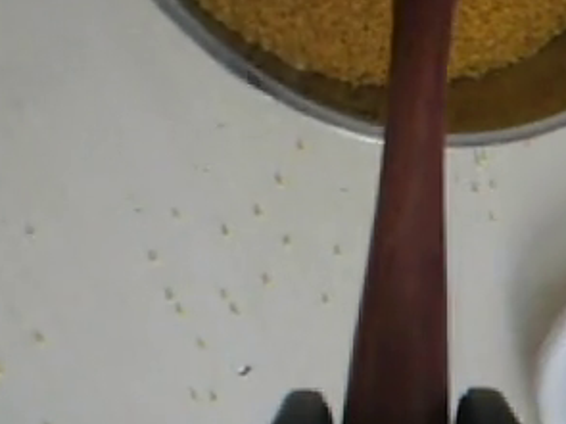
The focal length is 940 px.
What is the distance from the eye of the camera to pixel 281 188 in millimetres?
225

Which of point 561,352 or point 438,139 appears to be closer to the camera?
point 438,139

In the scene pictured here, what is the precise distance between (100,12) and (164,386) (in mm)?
91

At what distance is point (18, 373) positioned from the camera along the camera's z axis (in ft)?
0.717

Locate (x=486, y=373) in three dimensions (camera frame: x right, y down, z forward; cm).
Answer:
(6.0, 4.7, 27.3)

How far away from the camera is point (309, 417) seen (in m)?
0.107

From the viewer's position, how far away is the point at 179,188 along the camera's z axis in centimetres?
21.6

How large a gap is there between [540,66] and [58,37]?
95mm

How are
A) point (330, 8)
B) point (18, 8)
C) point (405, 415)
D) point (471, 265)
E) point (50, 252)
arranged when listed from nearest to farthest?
point (405, 415)
point (330, 8)
point (18, 8)
point (50, 252)
point (471, 265)

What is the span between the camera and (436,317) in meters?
0.106

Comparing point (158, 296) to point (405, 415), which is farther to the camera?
point (158, 296)

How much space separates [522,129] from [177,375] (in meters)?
0.112

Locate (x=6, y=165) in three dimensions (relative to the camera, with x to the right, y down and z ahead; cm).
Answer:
(-5.5, -0.9, 20.0)

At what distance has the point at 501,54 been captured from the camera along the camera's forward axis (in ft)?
0.588

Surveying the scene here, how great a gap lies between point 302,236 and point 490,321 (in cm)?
6.9

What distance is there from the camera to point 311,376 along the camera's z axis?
0.249 meters

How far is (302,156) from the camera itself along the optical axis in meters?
0.224

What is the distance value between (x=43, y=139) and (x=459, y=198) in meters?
0.105

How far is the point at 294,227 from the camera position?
0.230 metres

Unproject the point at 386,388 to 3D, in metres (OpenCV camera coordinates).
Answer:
(0.011, 0.019, 0.103)

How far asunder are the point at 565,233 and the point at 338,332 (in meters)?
0.073

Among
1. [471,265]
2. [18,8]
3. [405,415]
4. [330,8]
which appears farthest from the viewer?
[471,265]

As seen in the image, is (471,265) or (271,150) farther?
(471,265)
